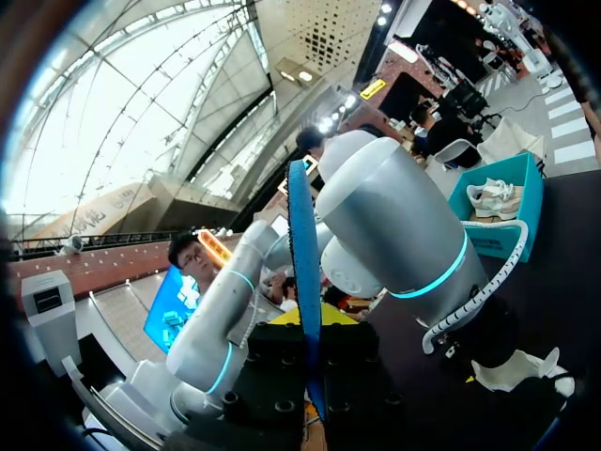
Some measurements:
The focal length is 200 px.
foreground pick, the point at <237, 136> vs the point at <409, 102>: point at <409, 102>
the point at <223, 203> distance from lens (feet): 20.9
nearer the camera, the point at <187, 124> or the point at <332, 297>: point at <332, 297>
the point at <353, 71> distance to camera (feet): 15.2
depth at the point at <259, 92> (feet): 16.1
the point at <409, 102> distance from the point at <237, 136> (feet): 17.5
